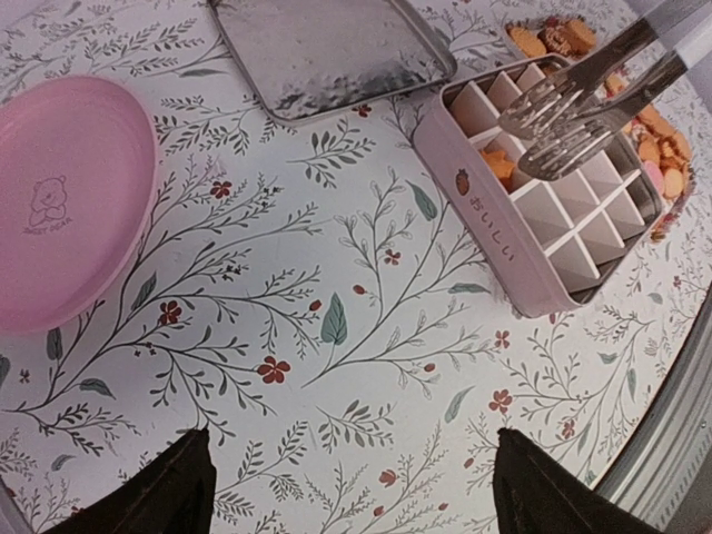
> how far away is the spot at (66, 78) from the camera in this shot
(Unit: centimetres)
It's roughly 21 centimetres from the lens.
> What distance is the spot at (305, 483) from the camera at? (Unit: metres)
It's roughly 0.21 metres from the lens.
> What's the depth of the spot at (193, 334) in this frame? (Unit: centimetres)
Approximately 22 centimetres.
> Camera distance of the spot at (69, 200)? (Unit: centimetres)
Around 22 centimetres.
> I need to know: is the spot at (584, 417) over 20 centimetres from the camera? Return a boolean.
true
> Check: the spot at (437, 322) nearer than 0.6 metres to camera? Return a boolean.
true
